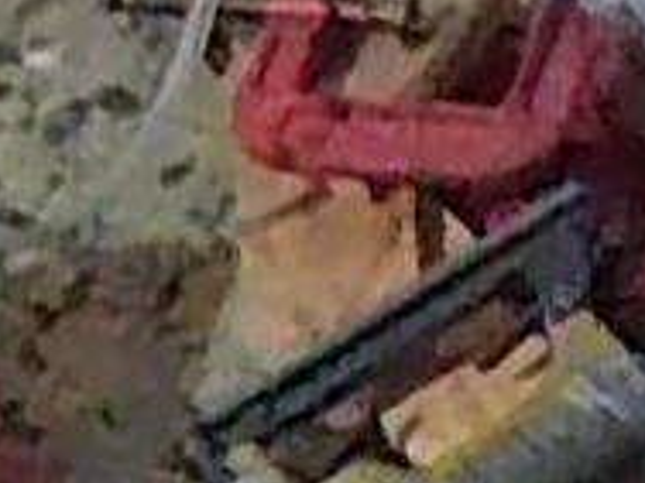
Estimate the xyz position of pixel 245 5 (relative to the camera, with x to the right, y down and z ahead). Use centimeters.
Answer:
(-3.3, -10.3, 98.9)

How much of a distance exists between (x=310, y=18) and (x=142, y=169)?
10.6 cm

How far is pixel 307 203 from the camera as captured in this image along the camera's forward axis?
0.938 meters

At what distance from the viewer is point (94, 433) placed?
0.883 m

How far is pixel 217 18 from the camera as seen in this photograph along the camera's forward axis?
0.979 m

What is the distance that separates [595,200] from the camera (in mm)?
887

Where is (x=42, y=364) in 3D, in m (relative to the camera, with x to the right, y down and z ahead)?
(-0.110, 0.049, 0.911)

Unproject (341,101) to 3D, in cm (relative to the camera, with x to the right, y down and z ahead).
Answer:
(0.8, -5.7, 91.6)

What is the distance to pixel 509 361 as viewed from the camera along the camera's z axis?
2.770 ft

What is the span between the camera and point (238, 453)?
0.862m

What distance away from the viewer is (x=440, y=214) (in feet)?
3.028

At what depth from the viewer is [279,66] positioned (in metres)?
0.931

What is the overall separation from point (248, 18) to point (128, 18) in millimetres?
55

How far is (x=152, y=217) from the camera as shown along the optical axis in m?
1.013
